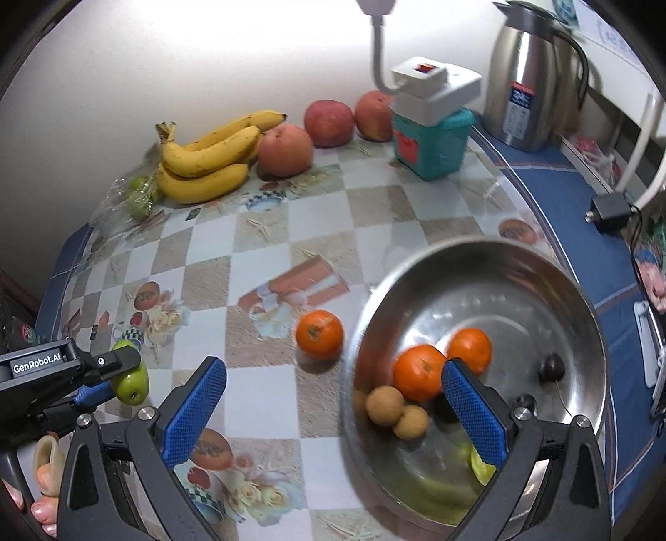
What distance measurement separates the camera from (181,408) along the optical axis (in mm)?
68

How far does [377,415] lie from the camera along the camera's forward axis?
14.4 cm

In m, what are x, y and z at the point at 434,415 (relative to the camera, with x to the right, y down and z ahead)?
(0.075, 0.095, 0.159)

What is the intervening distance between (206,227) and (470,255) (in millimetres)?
294

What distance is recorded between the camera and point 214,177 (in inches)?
11.60

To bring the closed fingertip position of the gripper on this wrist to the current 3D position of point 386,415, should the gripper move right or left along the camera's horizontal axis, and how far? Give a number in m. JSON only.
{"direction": "right", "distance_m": 0.033}

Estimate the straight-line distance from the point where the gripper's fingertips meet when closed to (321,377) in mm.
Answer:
69

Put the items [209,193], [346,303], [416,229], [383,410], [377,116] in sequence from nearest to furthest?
[383,410], [346,303], [416,229], [377,116], [209,193]

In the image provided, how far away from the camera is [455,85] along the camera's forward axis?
0.168 m

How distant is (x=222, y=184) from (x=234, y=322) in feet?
0.632

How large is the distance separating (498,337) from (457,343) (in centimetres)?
5.6

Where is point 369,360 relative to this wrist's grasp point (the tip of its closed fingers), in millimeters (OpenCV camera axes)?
(25, 15, 41)

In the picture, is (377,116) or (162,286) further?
(377,116)

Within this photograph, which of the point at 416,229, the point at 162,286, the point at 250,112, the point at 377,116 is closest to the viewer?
the point at 416,229

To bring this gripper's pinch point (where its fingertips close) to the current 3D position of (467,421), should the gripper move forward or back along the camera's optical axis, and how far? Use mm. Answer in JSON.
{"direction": "back", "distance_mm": 51}

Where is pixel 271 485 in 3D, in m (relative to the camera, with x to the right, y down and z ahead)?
(-0.047, 0.154, 0.151)

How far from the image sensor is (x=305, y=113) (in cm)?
30.7

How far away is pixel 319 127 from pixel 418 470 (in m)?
0.387

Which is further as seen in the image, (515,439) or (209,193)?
(209,193)

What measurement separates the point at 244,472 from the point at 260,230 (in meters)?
0.239

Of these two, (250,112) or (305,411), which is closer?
(305,411)

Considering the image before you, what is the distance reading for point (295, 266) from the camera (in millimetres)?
239

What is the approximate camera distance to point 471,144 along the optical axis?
0.976 ft

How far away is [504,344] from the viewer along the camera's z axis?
0.172m

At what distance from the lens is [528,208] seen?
0.226 metres

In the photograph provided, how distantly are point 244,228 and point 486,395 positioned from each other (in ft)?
0.900

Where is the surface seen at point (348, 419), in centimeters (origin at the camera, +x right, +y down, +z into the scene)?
(1.0, 8.2, 14.3)
